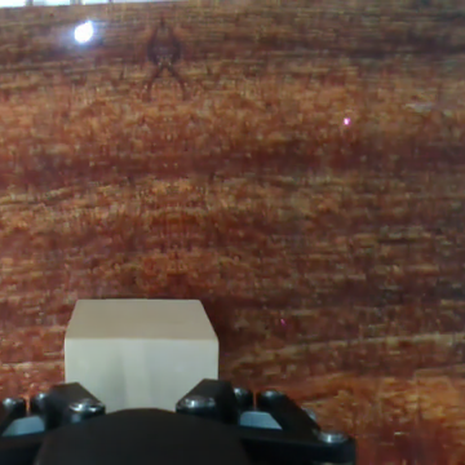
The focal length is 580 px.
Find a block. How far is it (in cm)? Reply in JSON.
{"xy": [140, 341], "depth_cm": 18.5}
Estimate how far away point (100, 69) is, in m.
0.28
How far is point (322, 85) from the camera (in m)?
0.29
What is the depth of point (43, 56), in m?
0.28
